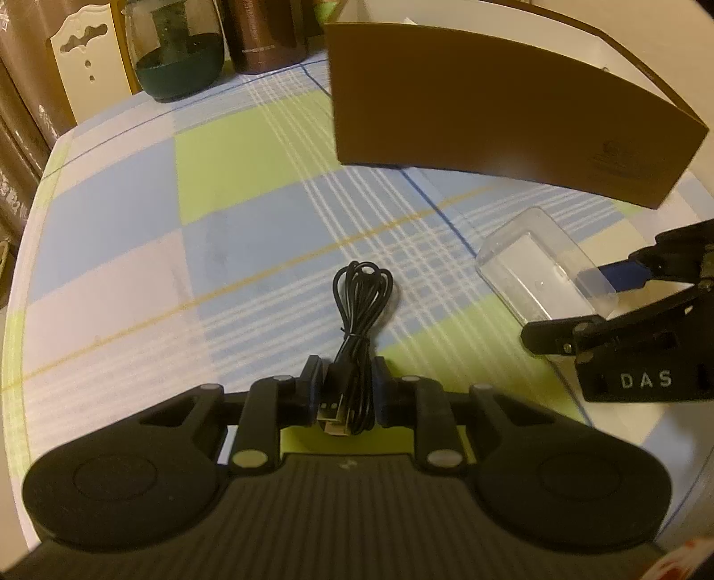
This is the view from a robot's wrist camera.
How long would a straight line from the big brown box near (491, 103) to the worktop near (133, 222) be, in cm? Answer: Somewhere around 29.0 cm.
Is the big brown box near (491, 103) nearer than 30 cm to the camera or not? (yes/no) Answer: yes
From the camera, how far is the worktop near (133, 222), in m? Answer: Around 0.233 m.
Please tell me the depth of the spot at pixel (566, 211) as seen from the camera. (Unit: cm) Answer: 22.9 cm from the camera.
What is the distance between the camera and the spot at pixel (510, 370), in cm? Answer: Maybe 16.8 cm.
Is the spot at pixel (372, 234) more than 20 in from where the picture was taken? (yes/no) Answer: no
